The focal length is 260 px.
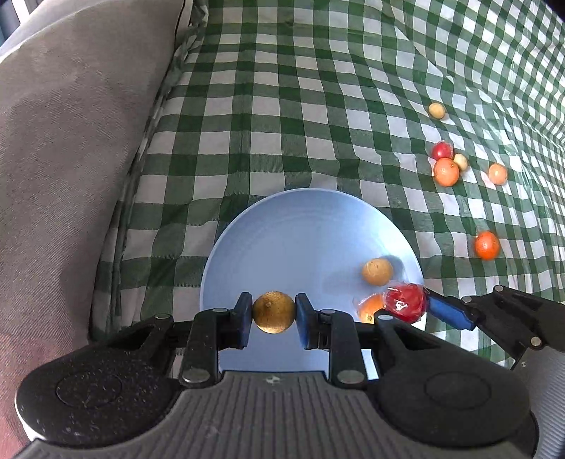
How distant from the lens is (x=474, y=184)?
298mm

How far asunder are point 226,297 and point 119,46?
23.4cm

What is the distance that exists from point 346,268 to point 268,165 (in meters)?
0.123

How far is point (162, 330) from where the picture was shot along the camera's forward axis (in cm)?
8.0

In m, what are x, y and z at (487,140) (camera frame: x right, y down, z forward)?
(0.389, -0.174, 0.339)

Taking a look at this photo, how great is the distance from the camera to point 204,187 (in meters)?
0.237

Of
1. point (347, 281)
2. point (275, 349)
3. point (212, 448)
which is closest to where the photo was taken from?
point (212, 448)

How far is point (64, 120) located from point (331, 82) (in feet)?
1.067

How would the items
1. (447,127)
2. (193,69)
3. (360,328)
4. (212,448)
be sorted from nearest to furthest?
1. (212,448)
2. (360,328)
3. (193,69)
4. (447,127)

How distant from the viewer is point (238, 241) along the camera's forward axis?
0.668ft

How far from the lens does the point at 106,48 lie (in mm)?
140

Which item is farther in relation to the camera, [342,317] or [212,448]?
[342,317]

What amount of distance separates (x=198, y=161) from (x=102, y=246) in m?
0.123

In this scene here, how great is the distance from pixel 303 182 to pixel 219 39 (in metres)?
0.295

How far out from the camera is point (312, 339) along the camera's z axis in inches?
3.86

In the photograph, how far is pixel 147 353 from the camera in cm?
6.5

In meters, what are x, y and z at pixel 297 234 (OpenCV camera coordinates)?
(0.020, 0.000, 0.225)

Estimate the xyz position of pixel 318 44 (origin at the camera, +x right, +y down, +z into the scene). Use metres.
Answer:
(0.071, -0.310, 0.341)

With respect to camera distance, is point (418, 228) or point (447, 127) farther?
point (447, 127)

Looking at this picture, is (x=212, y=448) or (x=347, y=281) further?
(x=347, y=281)

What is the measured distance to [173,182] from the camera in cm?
23.4

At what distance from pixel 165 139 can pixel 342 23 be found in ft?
1.141

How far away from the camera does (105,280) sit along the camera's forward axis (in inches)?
7.18
